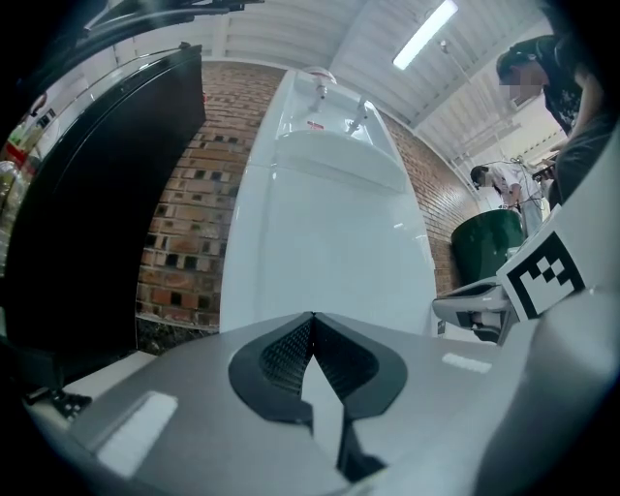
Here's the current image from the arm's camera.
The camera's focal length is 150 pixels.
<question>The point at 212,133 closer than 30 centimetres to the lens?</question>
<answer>No.</answer>
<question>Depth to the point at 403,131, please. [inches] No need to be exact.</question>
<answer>It's about 59 inches away.</answer>
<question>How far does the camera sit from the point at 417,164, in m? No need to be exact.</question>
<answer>Close to 1.27 metres.</answer>
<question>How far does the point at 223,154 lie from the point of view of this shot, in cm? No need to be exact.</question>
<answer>Estimated at 53 centimetres.</answer>
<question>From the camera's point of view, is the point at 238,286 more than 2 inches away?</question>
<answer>Yes.</answer>
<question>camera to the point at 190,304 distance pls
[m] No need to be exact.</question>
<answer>The point at 190,304 sits about 0.36 metres away.</answer>
